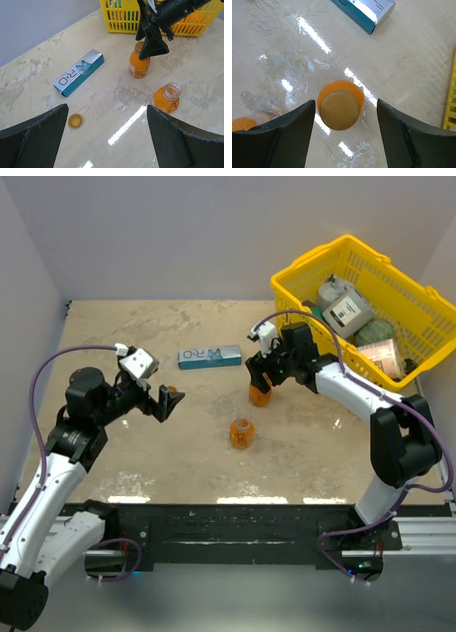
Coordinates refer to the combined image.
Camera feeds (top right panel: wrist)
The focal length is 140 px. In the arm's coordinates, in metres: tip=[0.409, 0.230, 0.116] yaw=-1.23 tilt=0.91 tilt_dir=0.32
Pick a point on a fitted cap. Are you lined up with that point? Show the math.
Fitted cap: at (338, 109)
Spot straight below the gripper: (345, 102)
Error right in the picture ≈ -0.006 m
Error up in the picture ≈ -0.005 m
Picture right, in the arm's axes = (cos(yaw), sin(yaw)) = (cos(-1.23), sin(-1.23)) = (0.334, -0.942)
Picture up, in the arm's axes = (-sin(yaw), cos(yaw)) = (0.942, 0.334)
Move = error right × picture right + error up × picture up = -0.006 × (0.334, -0.942) + (-0.005) × (0.942, 0.334) = (-0.007, 0.004) m
Goal = tip + move = (0.409, 0.230) + (-0.007, 0.004) = (0.402, 0.234) m
Length of the move = √((-0.007)² + 0.004²) = 0.008 m
Lined up (within 0.02 m)? 0.008 < 0.02, so yes
